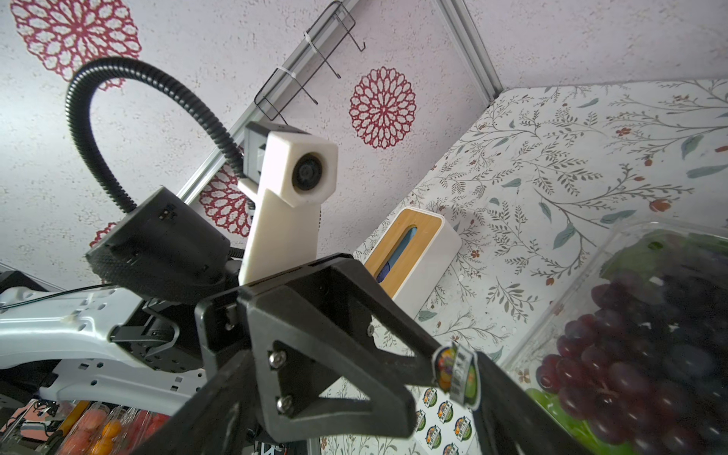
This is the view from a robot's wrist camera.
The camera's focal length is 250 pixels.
Which way is the sticker at (446, 408), left or right of the gripper jaws? -> right
In the image seen by the wrist camera, must the arm shift upward or downward to aim at the sticker at (446, 408)? -> down
Suppose you drive the end effector forward by 6 centimeters. Would you still come up short of the sticker at (446, 408)? True or false? -> True
